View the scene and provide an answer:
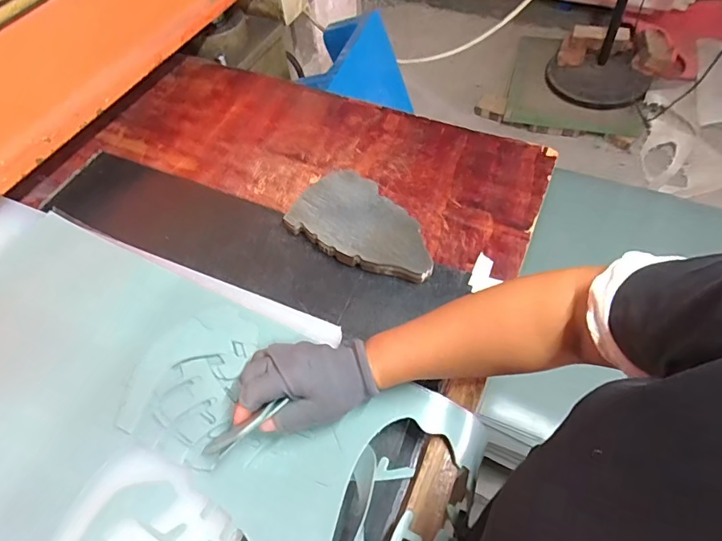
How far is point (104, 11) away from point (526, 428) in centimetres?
111.0

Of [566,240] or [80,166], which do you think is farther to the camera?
[566,240]

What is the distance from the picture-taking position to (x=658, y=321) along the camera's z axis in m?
0.28

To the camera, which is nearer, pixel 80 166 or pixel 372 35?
pixel 80 166

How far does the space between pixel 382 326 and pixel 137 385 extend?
258mm

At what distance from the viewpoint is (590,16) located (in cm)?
230.0

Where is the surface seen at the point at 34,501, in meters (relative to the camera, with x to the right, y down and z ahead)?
(-0.290, 0.205, 0.417)

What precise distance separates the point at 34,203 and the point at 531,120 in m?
1.92

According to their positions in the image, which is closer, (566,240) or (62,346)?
(62,346)

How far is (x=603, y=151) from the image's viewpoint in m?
1.85

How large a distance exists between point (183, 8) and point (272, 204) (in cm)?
37.6

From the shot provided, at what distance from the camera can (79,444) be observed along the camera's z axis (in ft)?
1.45

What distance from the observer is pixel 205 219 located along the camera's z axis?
2.072 feet

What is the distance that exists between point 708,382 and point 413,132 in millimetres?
583

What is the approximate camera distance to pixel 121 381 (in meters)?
0.47

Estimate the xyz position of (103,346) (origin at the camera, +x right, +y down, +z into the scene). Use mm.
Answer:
(-266, 79, 485)

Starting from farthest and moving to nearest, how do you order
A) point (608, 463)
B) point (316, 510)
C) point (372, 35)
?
point (372, 35), point (316, 510), point (608, 463)

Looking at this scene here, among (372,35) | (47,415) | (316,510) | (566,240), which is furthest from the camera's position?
(566,240)

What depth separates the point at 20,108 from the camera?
0.57 m

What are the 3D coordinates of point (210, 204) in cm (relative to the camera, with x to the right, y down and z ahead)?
(-20.6, -9.0, 64.3)

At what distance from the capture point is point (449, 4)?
2.47 m

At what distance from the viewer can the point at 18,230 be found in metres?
0.58

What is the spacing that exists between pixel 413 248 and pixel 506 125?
1.68 m
